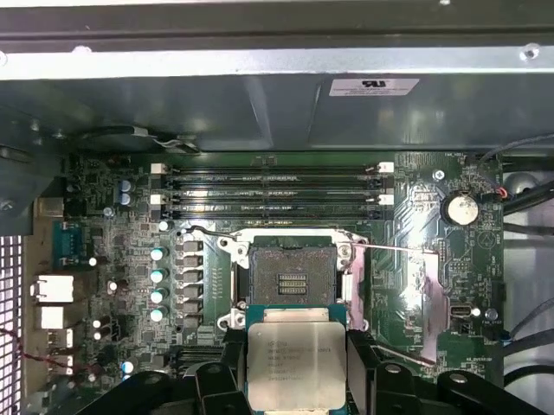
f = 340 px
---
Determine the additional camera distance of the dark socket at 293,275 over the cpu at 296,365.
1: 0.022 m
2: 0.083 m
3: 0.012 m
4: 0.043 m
2
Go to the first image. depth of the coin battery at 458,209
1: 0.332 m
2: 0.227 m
2
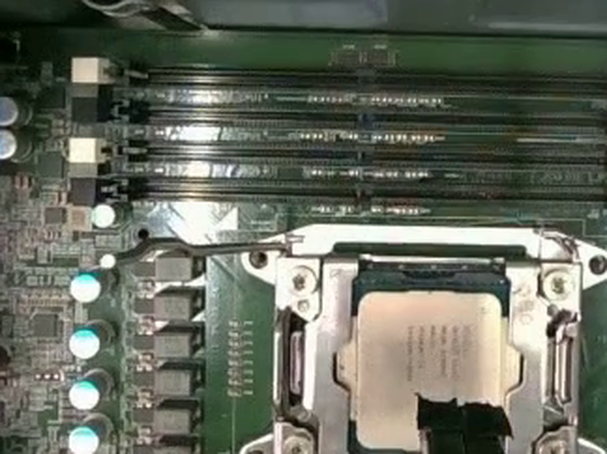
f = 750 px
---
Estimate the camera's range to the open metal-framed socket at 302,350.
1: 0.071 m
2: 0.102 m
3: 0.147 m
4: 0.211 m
4
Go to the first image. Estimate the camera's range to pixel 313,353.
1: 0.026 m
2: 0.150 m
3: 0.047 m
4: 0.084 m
2
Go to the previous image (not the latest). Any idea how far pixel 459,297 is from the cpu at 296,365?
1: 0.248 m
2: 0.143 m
2
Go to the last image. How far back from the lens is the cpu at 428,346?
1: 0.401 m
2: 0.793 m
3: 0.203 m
3
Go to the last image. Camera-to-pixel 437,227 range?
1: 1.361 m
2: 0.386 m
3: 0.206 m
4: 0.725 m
3
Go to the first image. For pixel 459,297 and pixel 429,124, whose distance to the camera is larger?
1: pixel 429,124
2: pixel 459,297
2
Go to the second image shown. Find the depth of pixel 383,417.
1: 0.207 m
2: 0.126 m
1
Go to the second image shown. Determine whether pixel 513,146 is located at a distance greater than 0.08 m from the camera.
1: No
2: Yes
2
